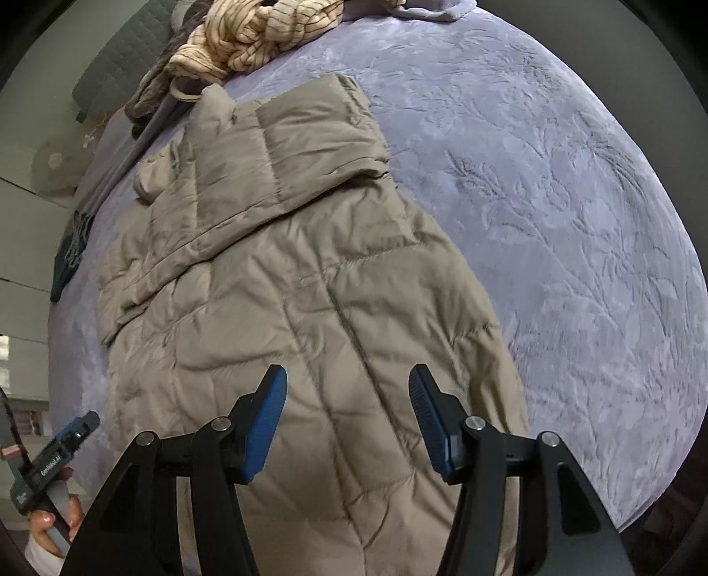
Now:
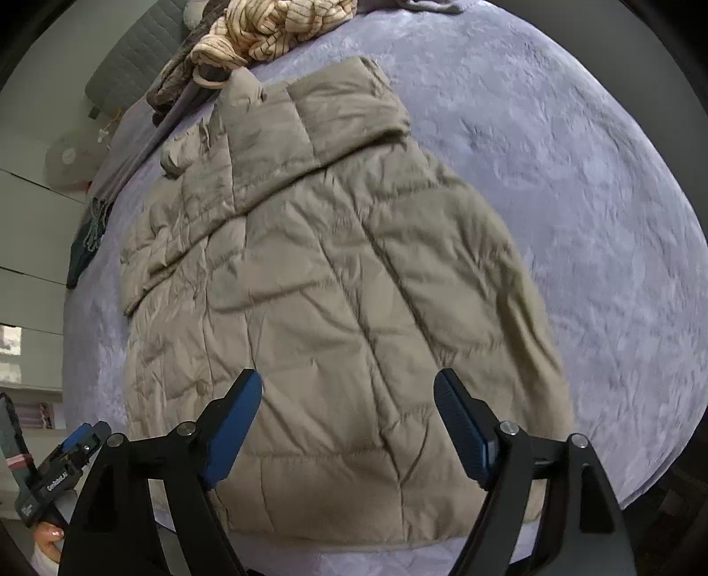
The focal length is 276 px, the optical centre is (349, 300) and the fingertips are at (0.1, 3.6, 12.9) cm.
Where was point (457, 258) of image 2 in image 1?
[430, 336]
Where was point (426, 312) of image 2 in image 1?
[392, 395]
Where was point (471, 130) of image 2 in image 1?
[458, 165]
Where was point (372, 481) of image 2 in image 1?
[337, 543]
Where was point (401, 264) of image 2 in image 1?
[367, 339]
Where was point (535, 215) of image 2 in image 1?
[524, 274]
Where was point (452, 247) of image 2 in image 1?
[425, 323]
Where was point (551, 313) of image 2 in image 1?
[530, 390]
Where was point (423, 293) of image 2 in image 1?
[389, 375]
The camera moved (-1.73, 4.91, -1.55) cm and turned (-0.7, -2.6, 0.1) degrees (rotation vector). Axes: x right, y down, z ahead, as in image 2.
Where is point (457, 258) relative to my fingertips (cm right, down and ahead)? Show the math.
Match in image 1: (430, 336)
Lens distortion: small
With the camera's turn undone = (430, 336) rotated by (0.7, 2.6, -0.1) degrees = (444, 333)
Shift in y = 333 - 258 = 75 px
Pixels from centre = 333 - 300 = 33 px
Depth = (focal length · move down - pixels from centre · move ahead) / shift = (276 · 4.91 - 33 · (-1.55)) / 75 = (1355.16 - (-51.15)) / 75 = 1406.31 / 75 = 18.8 cm
Right of the camera ≈ 7.9 cm
Down from the camera ≈ -3.1 cm
From the fingertips = (right, down, depth) - fingertips = (7.9, -3.1, 18.8) - (0.1, 3.6, 12.9) = (7.8, -6.7, 5.9) cm
If I closed now, would that point be between the fingertips? no
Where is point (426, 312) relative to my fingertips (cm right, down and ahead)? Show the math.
Match in image 1: (392, 395)
Lens distortion: small
With the camera's turn undone = (392, 395) rotated by (0.7, 2.6, -0.1) degrees = (405, 392)
Shift in y = 392 - 312 = 80 px
Pixels from centre = 392 - 300 = 92 px
Depth = (focal length · move down - pixels from centre · move ahead) / shift = (276 · 4.91 - 92 · (-1.55)) / 80 = (1355.16 - (-142.6)) / 80 = 1497.76 / 80 = 18.7 cm
Right of the camera ≈ 5.4 cm
Down from the camera ≈ 0.8 cm
From the fingertips = (right, down, depth) - fingertips = (5.4, 0.8, 18.7) - (0.1, 3.6, 12.9) = (5.3, -2.8, 5.8) cm
If I closed now, would that point be between the fingertips? no
